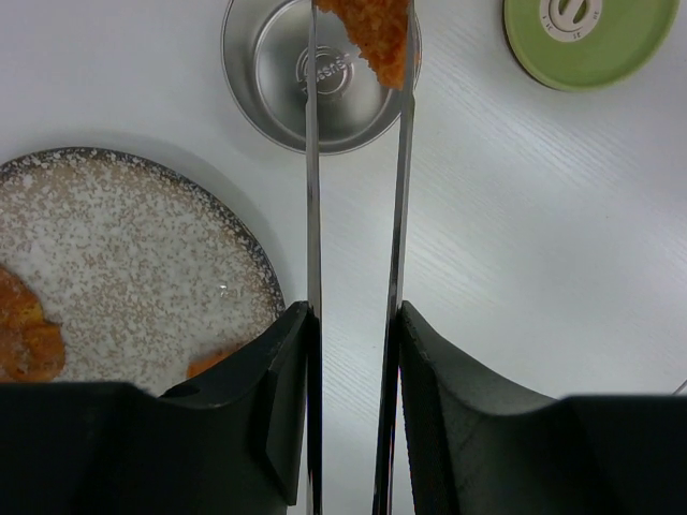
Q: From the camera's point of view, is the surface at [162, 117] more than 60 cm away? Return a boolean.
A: false
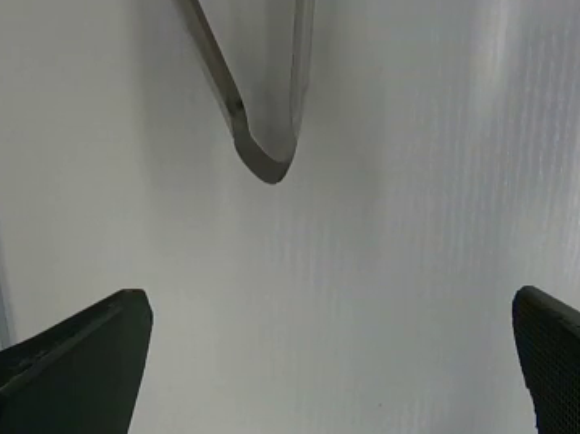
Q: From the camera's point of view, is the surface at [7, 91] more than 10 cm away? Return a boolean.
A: true
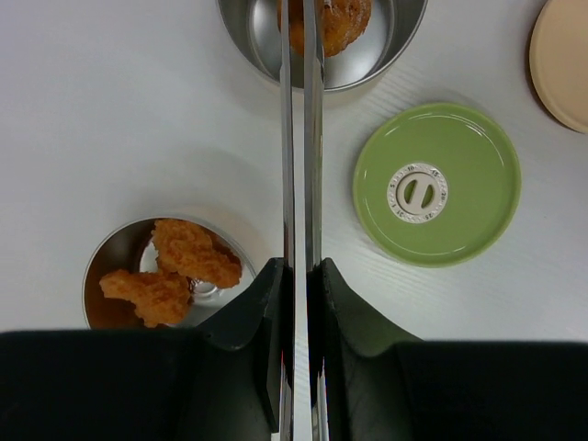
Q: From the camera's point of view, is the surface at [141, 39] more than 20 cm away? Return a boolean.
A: true
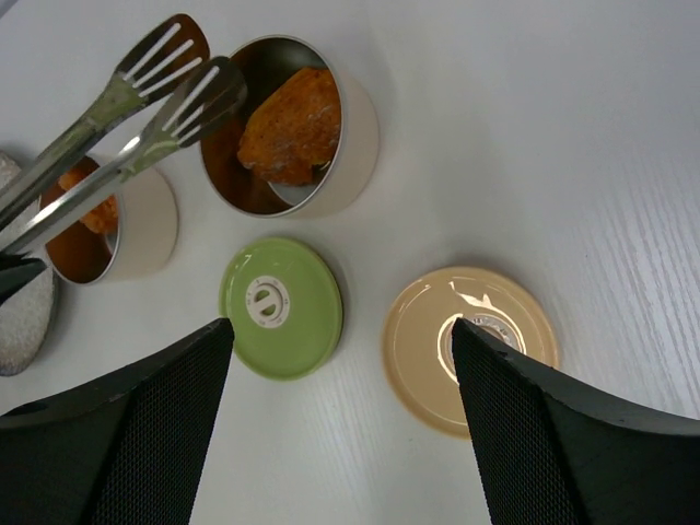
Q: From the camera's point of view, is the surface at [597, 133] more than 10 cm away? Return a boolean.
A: true
